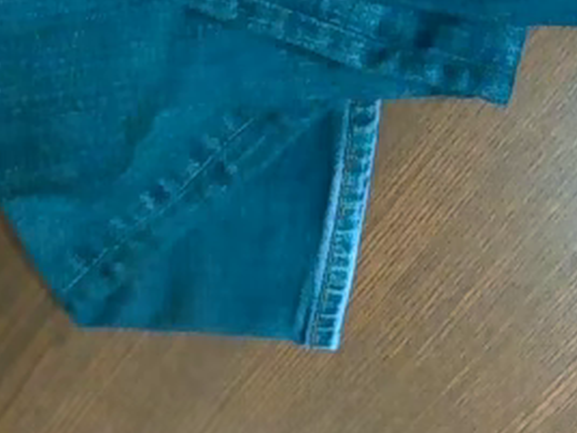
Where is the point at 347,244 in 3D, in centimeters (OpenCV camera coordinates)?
(2.5, 1.1, 28.4)

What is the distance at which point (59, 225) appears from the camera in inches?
11.01

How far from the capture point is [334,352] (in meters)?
0.301

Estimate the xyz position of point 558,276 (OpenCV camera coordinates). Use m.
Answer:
(0.115, 0.026, 0.285)

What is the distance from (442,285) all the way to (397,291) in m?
0.019

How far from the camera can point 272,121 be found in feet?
0.910

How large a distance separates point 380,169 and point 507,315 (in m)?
0.083

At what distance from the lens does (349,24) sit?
0.241 metres

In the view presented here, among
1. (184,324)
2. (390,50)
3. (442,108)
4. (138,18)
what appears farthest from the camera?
(184,324)

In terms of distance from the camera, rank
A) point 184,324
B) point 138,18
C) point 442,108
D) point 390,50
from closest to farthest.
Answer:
point 138,18
point 390,50
point 442,108
point 184,324

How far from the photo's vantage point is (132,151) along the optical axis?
0.260 m

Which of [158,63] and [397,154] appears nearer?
[158,63]

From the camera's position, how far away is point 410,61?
0.250m

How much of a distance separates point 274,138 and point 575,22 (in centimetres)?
12.1

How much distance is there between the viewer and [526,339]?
291mm

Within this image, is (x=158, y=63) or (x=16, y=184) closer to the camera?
(x=158, y=63)

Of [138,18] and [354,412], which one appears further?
[354,412]

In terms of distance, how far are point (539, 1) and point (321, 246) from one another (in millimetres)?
125

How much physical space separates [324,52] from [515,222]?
0.108 metres

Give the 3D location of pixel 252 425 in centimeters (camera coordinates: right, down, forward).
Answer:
(-1.5, 9.2, 31.1)

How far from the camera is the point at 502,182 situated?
11.08 inches

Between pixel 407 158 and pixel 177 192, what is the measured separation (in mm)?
93

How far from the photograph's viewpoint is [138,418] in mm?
317
